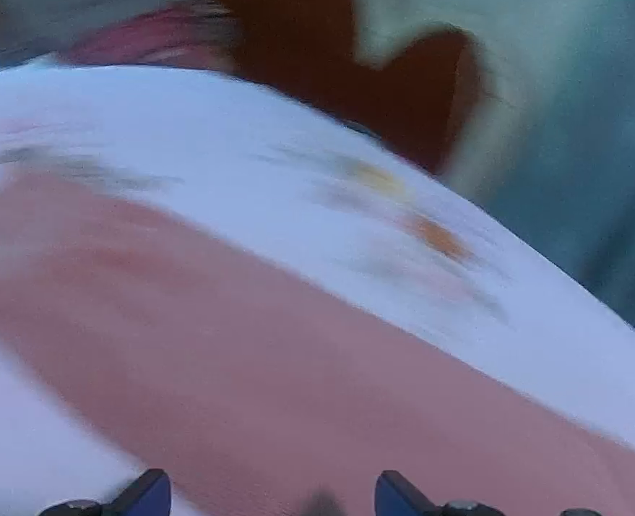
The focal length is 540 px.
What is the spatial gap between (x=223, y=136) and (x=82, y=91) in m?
0.137

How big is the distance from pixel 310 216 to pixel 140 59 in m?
1.062

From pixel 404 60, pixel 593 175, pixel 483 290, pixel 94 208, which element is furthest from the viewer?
pixel 404 60

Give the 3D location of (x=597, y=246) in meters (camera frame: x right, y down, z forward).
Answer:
(0.741, -0.056, 1.301)

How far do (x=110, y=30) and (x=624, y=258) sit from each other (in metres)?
1.436

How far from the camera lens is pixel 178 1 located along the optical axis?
1.306 meters

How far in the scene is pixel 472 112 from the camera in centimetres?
144.1

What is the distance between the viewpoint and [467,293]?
16.06 inches

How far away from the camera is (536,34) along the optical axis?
51.28 inches

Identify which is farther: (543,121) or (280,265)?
(543,121)

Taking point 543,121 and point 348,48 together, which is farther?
point 348,48

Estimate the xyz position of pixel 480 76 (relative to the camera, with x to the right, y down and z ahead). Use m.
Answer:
(0.453, -0.517, 1.401)

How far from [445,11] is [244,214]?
130.5 cm

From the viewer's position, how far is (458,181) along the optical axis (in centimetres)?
151.8

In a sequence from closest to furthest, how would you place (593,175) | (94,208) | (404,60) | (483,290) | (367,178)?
(94,208) → (483,290) → (367,178) → (593,175) → (404,60)

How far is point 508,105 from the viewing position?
1.393 meters

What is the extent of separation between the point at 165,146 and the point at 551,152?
1.191 metres

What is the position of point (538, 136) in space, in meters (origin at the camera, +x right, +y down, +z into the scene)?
(0.587, -0.340, 1.337)

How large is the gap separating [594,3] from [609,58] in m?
0.170

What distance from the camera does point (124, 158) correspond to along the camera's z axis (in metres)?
0.365

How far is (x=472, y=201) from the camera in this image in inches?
59.46

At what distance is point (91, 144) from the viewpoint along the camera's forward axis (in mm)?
366

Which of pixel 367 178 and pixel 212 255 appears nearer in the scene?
pixel 212 255
